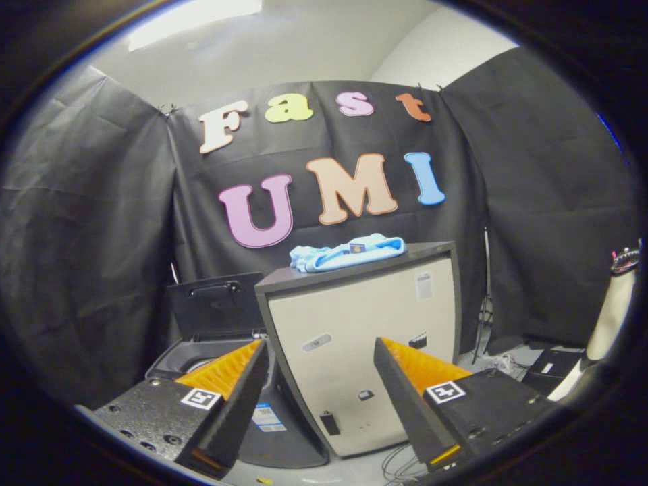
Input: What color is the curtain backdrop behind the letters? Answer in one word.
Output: Black
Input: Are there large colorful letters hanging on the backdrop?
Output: Yes, large colorful letters are hanging on it.
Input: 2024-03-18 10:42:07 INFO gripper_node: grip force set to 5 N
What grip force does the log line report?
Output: 5 N
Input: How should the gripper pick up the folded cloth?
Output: Pinch a fold gently and lift.
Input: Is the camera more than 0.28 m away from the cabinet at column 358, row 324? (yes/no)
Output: Yes.
